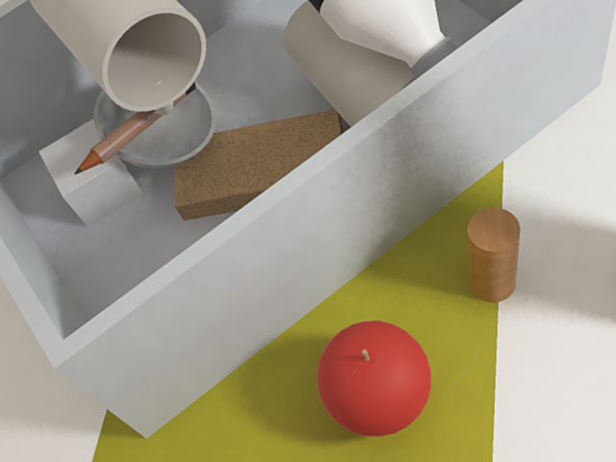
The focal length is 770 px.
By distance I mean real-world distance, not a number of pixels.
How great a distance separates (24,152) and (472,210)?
338 millimetres

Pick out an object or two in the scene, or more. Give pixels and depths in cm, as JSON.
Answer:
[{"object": "block", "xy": [92, 184], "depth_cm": 52.5}, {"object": "cylinder", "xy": [493, 253], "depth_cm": 41.6}, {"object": "box", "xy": [249, 163], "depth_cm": 52.8}, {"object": "mug", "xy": [140, 54], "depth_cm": 48.5}]

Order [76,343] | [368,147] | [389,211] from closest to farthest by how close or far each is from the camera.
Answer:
[76,343] < [368,147] < [389,211]

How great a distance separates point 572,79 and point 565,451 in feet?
0.768

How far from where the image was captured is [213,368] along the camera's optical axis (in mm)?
460

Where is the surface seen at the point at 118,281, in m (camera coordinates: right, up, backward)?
(-0.129, -0.034, -0.524)

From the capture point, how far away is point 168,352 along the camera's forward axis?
1.372ft

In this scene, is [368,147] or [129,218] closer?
[368,147]

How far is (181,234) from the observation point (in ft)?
1.752

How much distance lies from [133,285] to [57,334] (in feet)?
0.481

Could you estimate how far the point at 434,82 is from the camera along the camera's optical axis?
0.409 metres

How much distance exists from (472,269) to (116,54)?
25.7cm

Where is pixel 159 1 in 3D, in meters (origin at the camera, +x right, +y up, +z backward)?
(-0.081, 0.125, -0.420)

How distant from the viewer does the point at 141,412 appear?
442 mm

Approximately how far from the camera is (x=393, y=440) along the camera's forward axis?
1.437ft

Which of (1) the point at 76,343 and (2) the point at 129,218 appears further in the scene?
(2) the point at 129,218

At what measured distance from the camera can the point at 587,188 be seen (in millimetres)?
496

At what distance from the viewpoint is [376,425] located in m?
0.404
